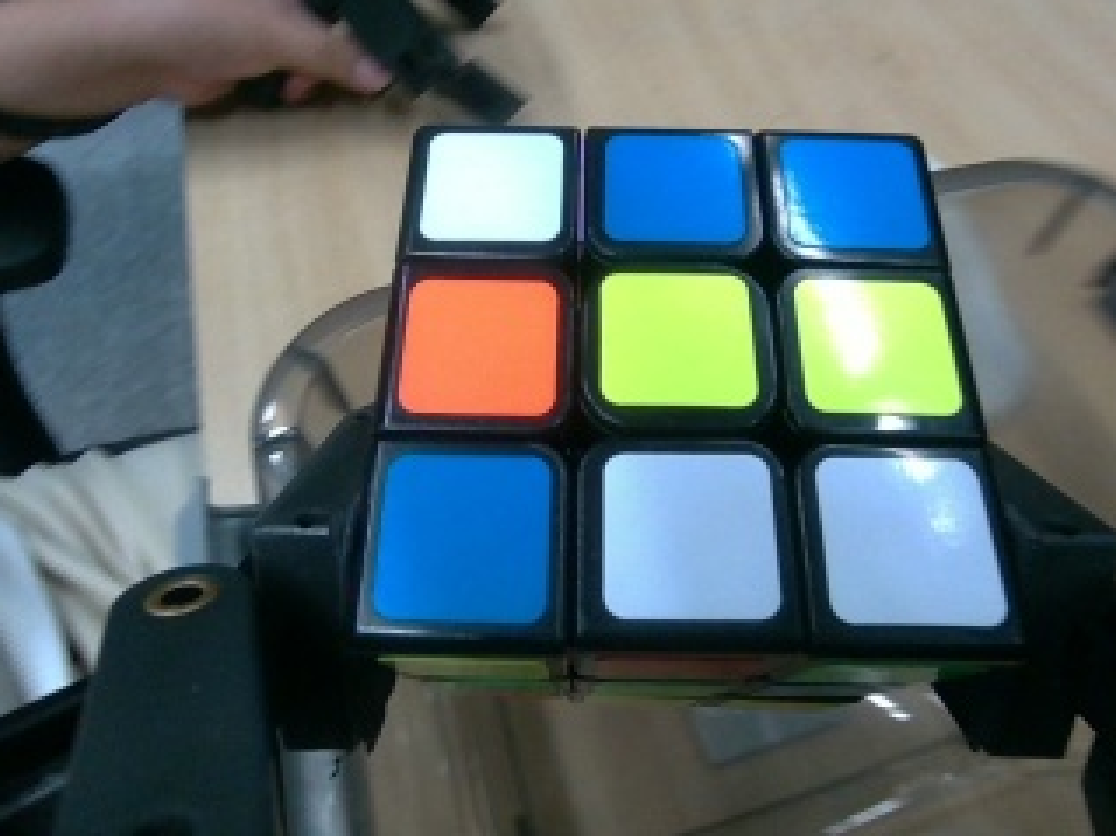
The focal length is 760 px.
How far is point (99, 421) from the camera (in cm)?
105.0
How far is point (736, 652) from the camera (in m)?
0.068
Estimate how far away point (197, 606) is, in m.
0.068
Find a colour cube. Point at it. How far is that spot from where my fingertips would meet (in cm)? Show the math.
Where the fingertips would meet: pixel (628, 474), depth ≈ 11.2 cm
Colour cube: pixel (680, 501), depth ≈ 7.3 cm
Ahead = object depth − fingertip depth = 7.3 − 11.2 = -3.9 cm
Right of the fingertips ≈ 0.2 cm
Down from the fingertips ≈ 0.0 cm
Straight-line distance = √(ahead² + right² + down²) = √((-3.9)² + 0.2² + 0.0²) = 3.9 cm
